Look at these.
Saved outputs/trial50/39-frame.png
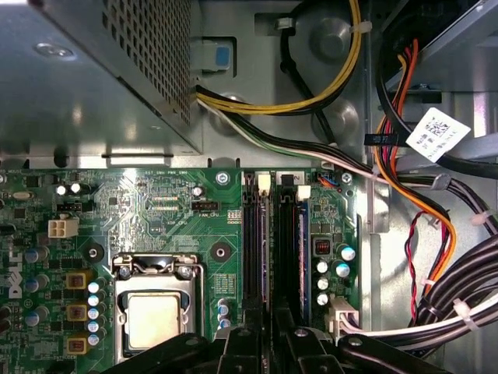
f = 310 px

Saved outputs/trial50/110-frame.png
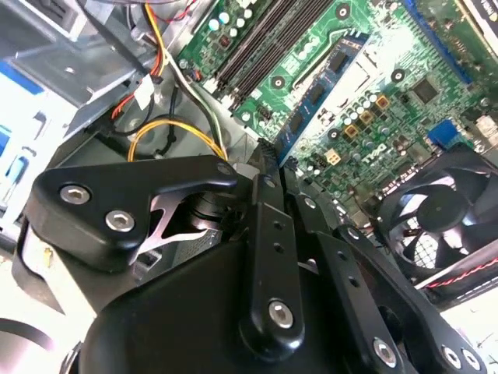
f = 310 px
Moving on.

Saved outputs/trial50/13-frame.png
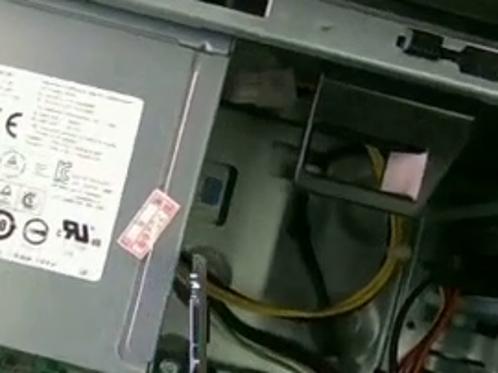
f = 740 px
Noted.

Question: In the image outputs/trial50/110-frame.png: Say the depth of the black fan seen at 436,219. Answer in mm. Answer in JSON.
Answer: {"value_mm": 225}

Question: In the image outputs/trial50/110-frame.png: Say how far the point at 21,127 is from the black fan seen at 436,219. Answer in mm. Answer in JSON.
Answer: {"value_mm": 263}

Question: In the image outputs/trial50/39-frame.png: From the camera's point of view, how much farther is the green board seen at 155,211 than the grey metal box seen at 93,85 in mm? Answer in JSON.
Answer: {"value_mm": 110}

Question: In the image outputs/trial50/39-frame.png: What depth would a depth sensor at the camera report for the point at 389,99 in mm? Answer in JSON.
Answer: {"value_mm": 119}

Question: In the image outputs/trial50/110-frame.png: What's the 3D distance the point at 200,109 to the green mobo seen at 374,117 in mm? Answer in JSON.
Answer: {"value_mm": 165}

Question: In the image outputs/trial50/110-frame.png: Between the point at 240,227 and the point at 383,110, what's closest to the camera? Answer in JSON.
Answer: {"value": "point at 240,227"}

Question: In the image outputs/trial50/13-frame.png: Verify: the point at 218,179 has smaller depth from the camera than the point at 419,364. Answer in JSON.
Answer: {"value": false}

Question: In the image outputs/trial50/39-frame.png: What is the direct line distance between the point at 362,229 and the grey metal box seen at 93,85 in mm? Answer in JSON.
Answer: {"value_mm": 167}

